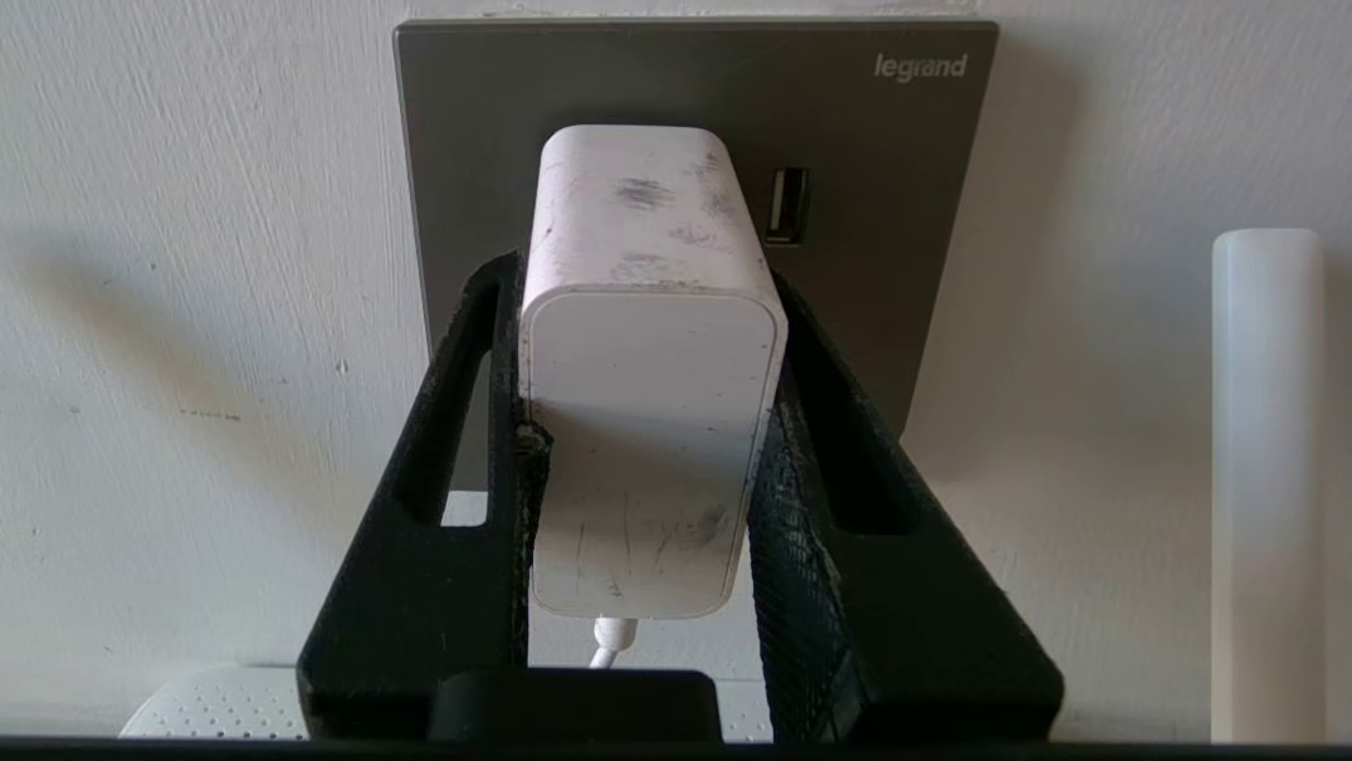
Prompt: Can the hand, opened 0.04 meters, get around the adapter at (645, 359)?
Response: Yes

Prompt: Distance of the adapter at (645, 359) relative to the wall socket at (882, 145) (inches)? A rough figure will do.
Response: About 2 inches

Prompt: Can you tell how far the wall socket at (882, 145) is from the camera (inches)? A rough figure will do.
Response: About 4 inches

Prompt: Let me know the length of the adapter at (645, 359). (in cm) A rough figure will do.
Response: About 7 centimeters

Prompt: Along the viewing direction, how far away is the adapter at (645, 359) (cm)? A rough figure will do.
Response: About 9 centimeters

